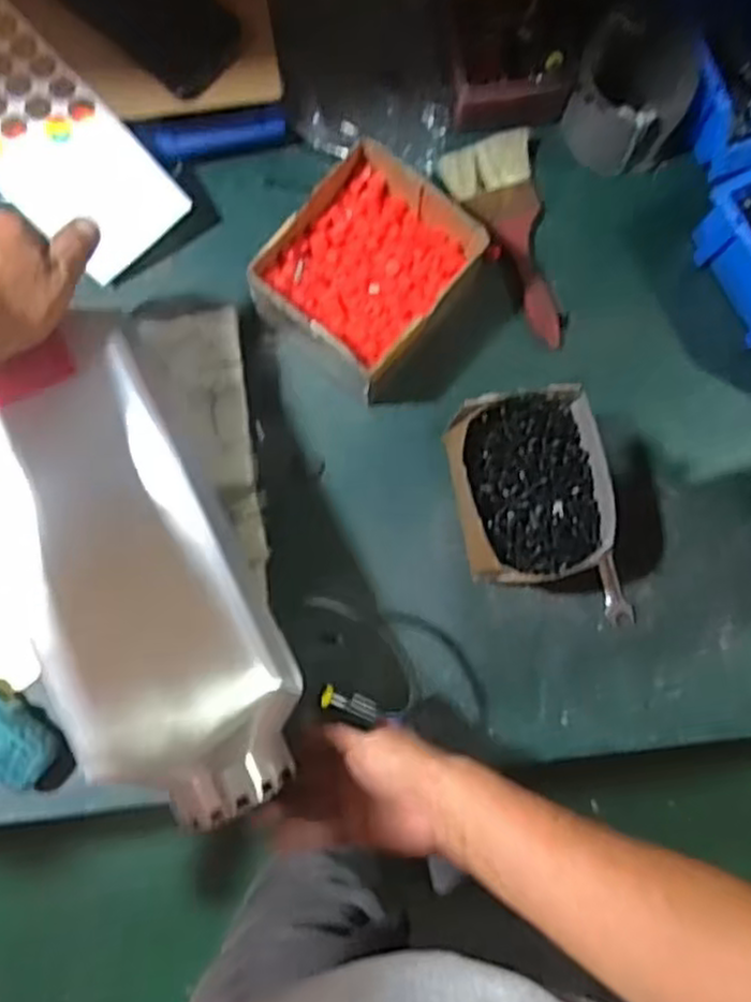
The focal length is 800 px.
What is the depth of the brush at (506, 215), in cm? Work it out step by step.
Edges: (512, 128), (553, 350)
True size across the view ≈ 20.3 cm
Size in the image = √((553 − 512)² + (350 − 128)²) = 226 px
Depth = focal length × true size ÷ size in the image = 800 × 20.3 ÷ 226 = 71.9 cm
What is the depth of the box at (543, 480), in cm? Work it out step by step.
Edges: (532, 391), (532, 585)
True size across the view ≈ 16.1 cm
Size in the image = 585 − 391 = 194 px
Depth = focal length × true size ÷ size in the image = 800 × 16.1 ÷ 194 = 66.4 cm
